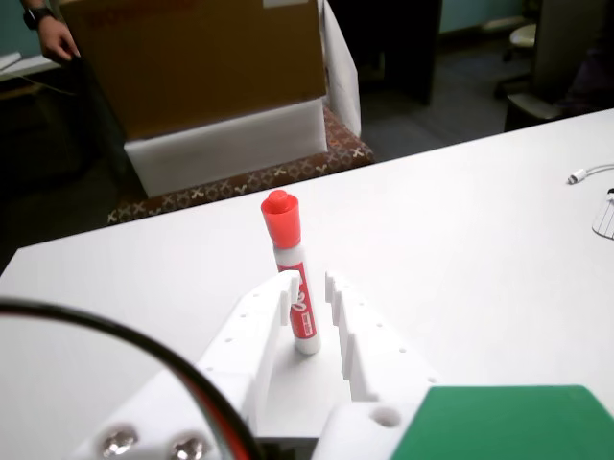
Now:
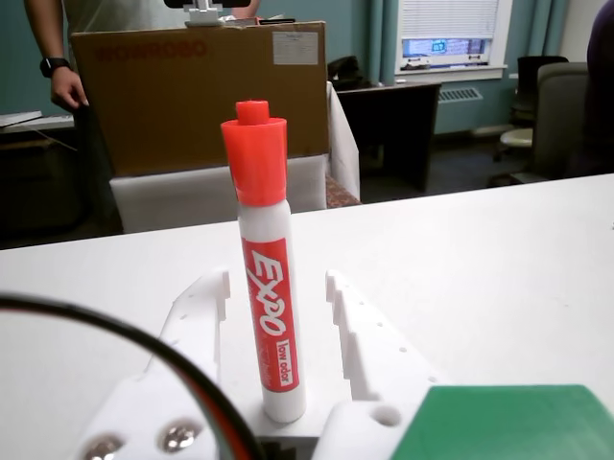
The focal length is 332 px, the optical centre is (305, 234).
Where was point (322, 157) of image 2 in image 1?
[320, 100]
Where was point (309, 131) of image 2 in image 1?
[305, 75]
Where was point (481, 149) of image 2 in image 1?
[490, 47]
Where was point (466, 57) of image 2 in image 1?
out of view
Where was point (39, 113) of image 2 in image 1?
[19, 55]
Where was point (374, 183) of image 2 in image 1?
[376, 98]
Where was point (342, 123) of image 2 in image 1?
[338, 39]
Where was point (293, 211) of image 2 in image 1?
[296, 156]
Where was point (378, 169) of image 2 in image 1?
[379, 81]
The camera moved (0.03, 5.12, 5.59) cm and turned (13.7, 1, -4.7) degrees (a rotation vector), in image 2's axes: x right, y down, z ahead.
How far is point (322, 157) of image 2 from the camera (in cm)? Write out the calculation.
In image 1: (320, 100)
Lens distortion: small
Corrected for the turn = (320, 100) rotated by (-13.7, -1, 4.7) degrees = (321, 187)
Shift in y = 187 − 157 = 30 px
Pixels from centre = 187 − 234 = -47 px
Depth = (focal length × move down − pixels from centre × move ahead) ÷ shift = (332 × 5.12 − (-47) × 5.59) ÷ 30 = (1699.84 − (-262.73)) ÷ 30 = 1962.57 ÷ 30 = 65.4 cm
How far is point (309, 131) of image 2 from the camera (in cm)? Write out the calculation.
In image 1: (305, 75)
Lens distortion: small
Corrected for the turn = (305, 75) rotated by (-13.7, -1, 4.7) degrees = (308, 164)
Shift in y = 164 − 131 = 33 px
Pixels from centre = 164 − 234 = -70 px
Depth = (focal length × move down − pixels from centre × move ahead) ÷ shift = (332 × 5.12 − (-70) × 5.59) ÷ 33 = (1699.84 − (-391.3)) ÷ 33 = 2091.14 ÷ 33 = 63.4 cm
